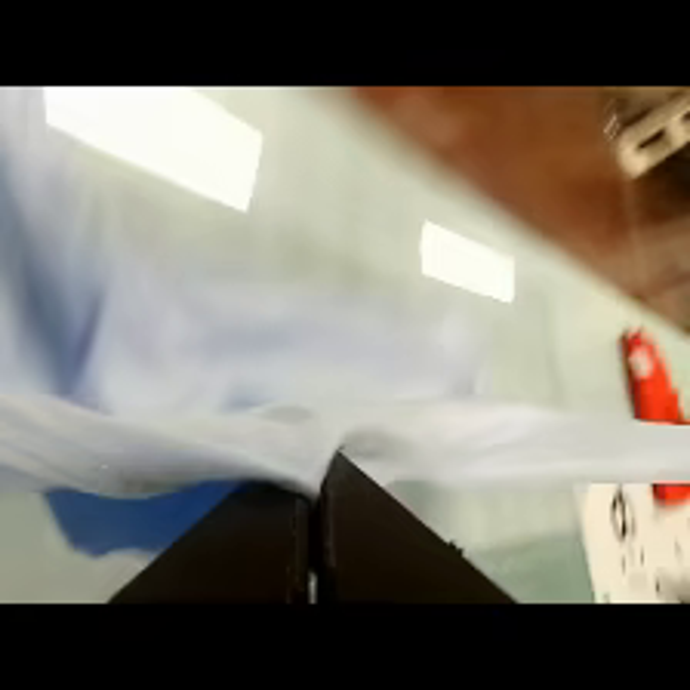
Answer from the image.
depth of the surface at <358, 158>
about 25.0in

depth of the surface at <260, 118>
about 21.5in

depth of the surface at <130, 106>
about 17.7in

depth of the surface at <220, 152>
about 19.9in

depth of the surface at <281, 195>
about 21.5in

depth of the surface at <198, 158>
about 19.2in

